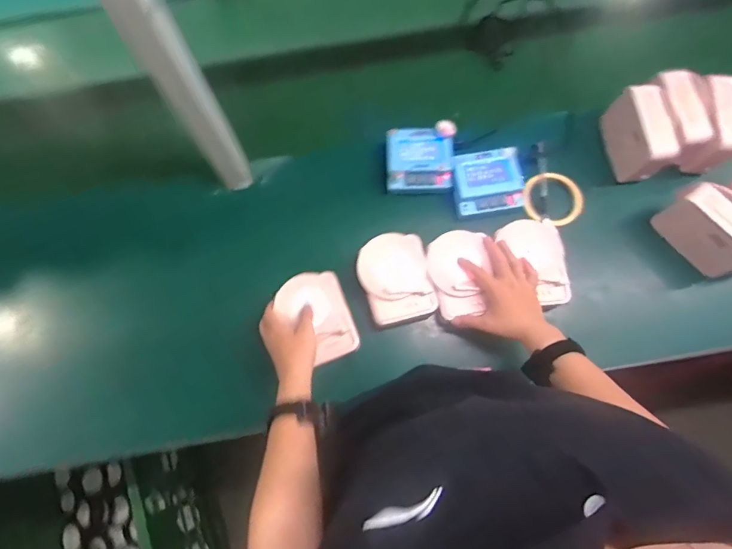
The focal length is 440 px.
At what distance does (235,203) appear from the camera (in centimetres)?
91.6

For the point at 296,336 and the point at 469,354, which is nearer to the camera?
the point at 296,336

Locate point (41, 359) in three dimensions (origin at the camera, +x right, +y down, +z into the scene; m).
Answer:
(-0.559, 0.146, 0.765)

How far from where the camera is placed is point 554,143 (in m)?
0.817

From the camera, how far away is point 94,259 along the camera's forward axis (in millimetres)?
832

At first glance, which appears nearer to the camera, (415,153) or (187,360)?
(415,153)

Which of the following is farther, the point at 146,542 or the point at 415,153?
the point at 146,542

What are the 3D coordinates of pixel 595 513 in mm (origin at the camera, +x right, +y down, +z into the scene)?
(113, 118, 219)

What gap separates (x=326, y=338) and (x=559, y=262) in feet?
1.184

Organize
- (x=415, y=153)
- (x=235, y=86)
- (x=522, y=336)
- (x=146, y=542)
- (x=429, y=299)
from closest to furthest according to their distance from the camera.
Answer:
(x=522, y=336) → (x=429, y=299) → (x=415, y=153) → (x=235, y=86) → (x=146, y=542)

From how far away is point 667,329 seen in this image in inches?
32.64

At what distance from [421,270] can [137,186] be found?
1.922ft

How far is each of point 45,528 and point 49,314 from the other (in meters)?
0.804

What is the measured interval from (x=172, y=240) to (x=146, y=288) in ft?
0.355

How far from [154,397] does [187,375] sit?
7.1cm

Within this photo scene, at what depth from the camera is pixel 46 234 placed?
79.6 centimetres

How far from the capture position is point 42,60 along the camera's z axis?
1.339 metres

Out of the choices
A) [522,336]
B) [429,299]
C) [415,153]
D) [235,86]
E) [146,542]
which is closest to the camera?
[522,336]

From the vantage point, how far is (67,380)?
783 mm

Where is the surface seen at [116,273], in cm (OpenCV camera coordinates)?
(-47.9, -0.3, 85.4)

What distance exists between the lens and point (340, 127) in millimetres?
842

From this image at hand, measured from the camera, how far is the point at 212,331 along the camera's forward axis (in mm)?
930

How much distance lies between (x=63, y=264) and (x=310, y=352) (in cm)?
53.2
